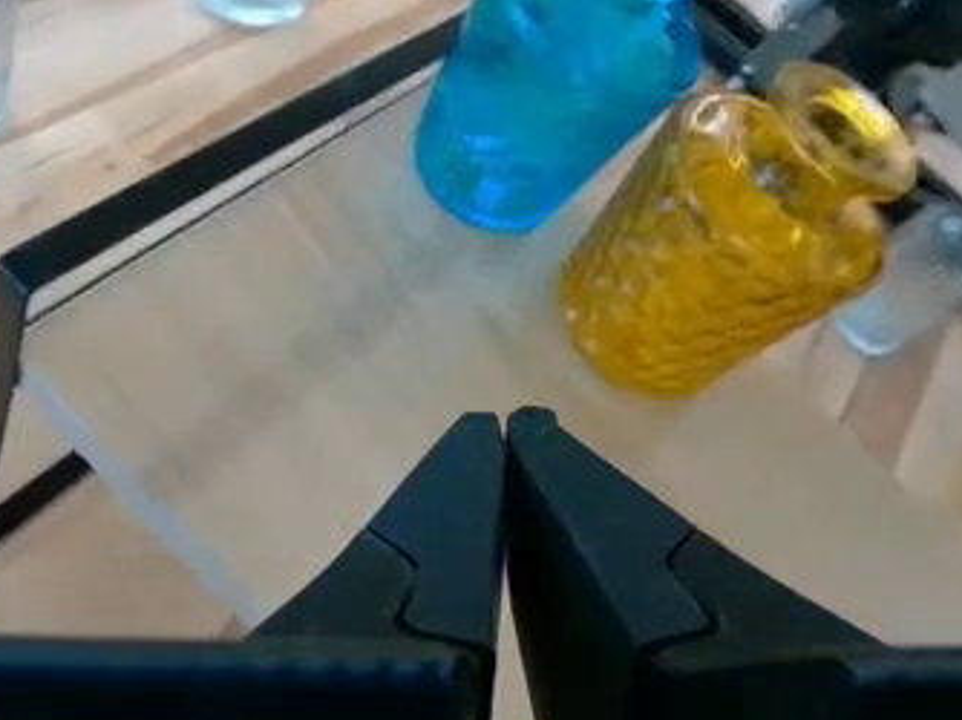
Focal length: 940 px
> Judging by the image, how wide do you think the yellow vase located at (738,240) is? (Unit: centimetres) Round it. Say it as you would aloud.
Seven centimetres.
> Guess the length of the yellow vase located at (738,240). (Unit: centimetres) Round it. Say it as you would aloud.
Eleven centimetres.
